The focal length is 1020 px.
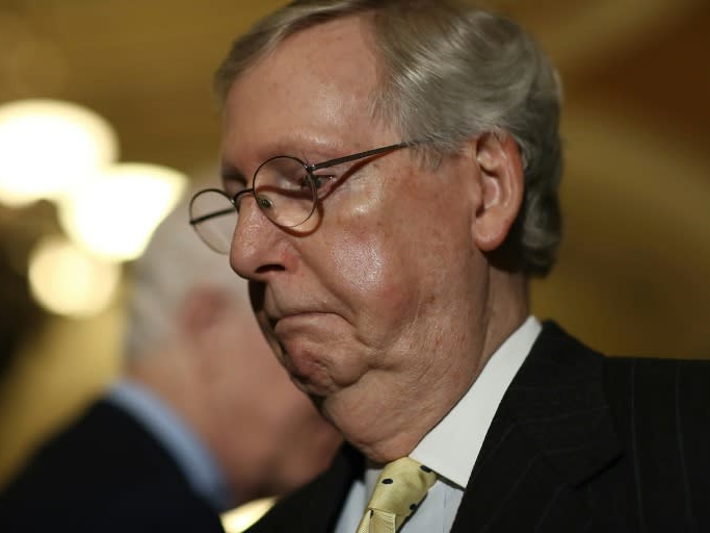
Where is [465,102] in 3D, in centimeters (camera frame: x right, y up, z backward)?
(22, 32, -200)

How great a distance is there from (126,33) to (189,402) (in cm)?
662

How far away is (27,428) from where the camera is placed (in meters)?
9.18

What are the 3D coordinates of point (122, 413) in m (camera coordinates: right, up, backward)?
(-0.71, -0.45, -3.09)

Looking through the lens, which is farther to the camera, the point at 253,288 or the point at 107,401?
the point at 107,401

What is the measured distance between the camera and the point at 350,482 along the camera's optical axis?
223 cm

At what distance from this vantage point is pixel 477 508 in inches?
67.9

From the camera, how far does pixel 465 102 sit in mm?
2002

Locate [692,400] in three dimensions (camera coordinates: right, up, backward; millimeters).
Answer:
(572, -226, -1734)

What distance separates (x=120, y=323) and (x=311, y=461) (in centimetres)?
597

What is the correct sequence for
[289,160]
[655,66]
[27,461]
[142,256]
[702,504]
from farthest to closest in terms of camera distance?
[655,66] > [142,256] > [27,461] > [289,160] > [702,504]

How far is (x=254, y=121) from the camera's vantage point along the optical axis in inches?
77.3

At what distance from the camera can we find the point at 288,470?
3369mm

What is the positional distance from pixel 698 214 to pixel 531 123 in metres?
6.41

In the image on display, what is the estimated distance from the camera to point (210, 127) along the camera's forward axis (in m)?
9.38

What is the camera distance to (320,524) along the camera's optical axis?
2.11m

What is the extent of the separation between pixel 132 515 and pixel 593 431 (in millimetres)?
1377

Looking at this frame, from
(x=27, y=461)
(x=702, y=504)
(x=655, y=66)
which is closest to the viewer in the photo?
(x=702, y=504)

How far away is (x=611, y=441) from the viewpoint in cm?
173

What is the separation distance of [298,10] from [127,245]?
16.7 ft

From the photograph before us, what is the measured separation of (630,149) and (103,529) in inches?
257

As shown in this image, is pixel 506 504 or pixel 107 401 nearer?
pixel 506 504

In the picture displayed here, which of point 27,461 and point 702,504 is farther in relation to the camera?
point 27,461
